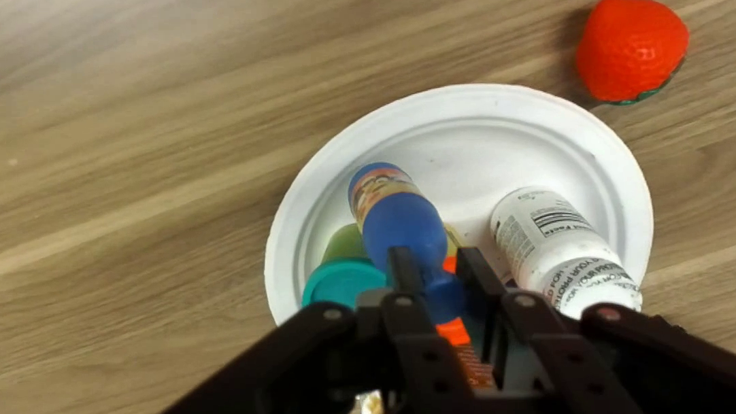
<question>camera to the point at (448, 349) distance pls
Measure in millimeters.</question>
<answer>The point at (448, 349) sits about 100 millimeters away.</answer>
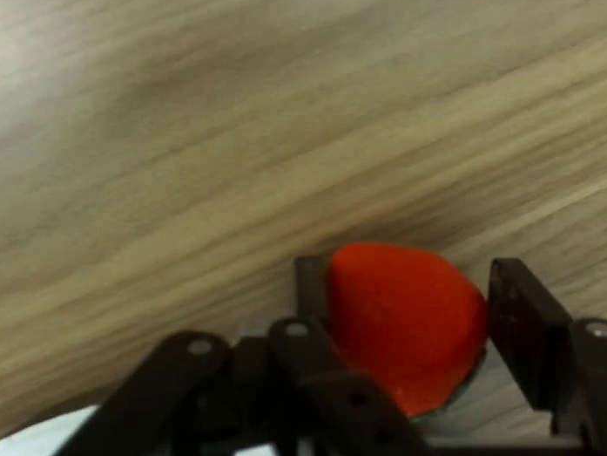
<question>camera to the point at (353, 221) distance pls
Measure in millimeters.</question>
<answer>The point at (353, 221) sits about 185 millimeters away.</answer>
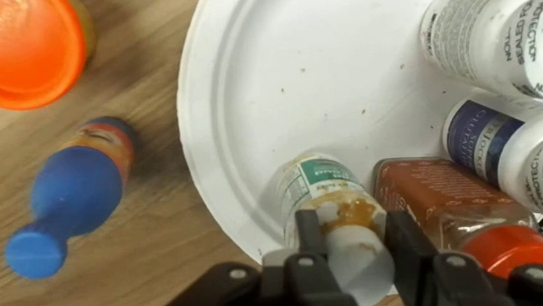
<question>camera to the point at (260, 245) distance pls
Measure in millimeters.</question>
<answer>The point at (260, 245) sits about 245 millimeters away.</answer>
